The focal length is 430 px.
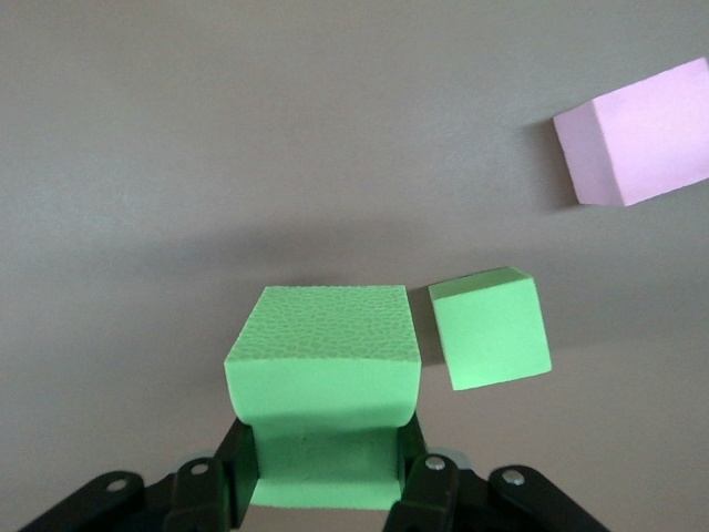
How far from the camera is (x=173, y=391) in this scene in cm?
34.8

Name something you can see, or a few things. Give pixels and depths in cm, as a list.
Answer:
- held green block [322,345]: 13.6 cm
- pink block [643,133]: 23.1 cm

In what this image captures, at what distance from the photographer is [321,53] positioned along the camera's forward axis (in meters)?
0.295

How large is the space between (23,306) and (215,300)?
163mm

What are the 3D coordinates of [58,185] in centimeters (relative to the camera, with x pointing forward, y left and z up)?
(32.6, 23.0, 6.3)

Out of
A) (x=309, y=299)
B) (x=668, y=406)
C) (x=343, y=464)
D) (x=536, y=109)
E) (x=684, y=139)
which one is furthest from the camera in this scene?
(x=668, y=406)

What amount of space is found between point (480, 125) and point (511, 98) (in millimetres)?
27

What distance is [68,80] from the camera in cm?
31.3

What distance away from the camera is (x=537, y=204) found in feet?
0.978

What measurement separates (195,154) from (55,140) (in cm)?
11.0

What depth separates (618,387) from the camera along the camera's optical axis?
1.029 feet

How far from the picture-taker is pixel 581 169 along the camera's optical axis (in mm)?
273

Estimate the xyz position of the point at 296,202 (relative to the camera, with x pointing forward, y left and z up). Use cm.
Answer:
(31.3, 4.4, 4.8)

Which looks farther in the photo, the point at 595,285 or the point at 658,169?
the point at 595,285

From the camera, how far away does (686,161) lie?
23.1cm

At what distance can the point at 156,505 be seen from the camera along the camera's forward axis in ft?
0.348

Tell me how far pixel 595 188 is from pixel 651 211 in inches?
2.44

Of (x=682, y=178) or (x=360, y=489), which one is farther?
(x=682, y=178)
